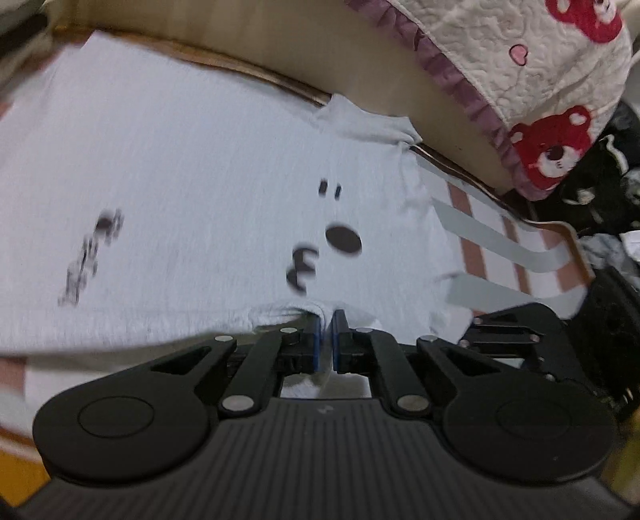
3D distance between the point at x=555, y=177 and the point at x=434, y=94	0.340 m.
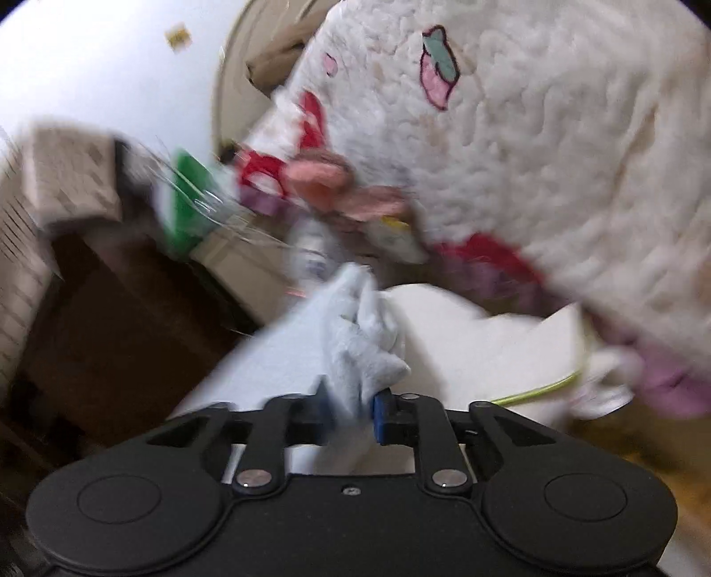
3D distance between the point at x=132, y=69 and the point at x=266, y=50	0.529 m.
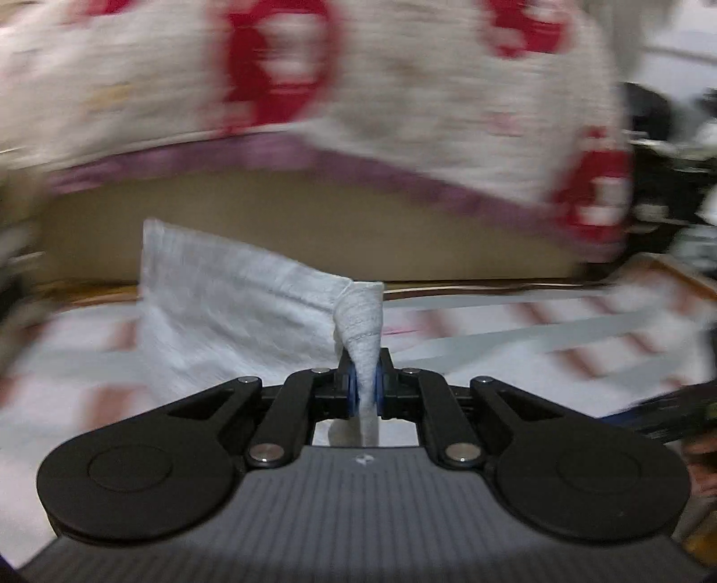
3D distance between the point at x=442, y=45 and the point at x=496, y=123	0.140 m.
